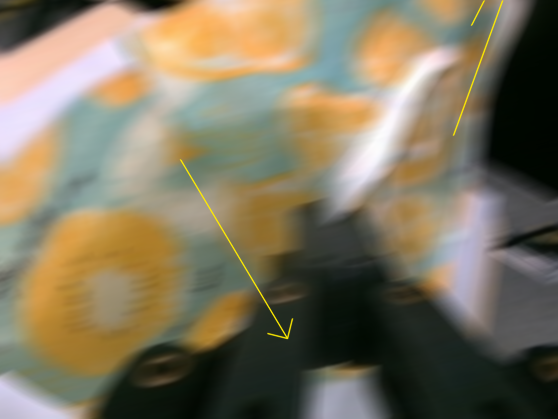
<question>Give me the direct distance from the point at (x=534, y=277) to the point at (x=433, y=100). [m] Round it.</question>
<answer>1.50</answer>
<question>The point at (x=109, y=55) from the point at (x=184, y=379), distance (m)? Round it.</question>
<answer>0.47</answer>
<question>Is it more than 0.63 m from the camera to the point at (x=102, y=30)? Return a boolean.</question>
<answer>false</answer>
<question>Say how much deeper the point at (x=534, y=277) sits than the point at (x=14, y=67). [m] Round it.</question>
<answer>0.92</answer>
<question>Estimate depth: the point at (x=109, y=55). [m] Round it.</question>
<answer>0.43</answer>
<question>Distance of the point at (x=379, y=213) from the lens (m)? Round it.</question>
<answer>0.14</answer>
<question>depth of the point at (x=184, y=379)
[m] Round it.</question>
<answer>0.05</answer>
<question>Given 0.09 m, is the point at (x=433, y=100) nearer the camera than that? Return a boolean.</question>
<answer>false</answer>
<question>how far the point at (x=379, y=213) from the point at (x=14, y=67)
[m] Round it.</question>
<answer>0.45</answer>
